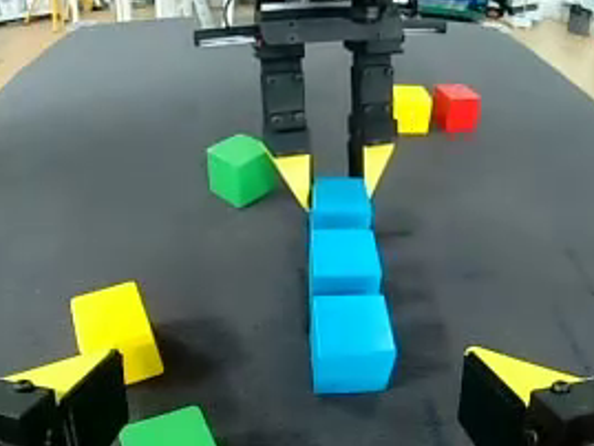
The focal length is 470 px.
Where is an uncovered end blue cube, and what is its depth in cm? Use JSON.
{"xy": [352, 338], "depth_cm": 16.8}
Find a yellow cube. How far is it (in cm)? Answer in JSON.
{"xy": [111, 323], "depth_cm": 16.5}
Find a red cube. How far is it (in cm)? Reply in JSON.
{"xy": [455, 102], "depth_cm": 36.0}
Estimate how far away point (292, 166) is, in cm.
24.5
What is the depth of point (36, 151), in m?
0.33
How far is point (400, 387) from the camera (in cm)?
18.3
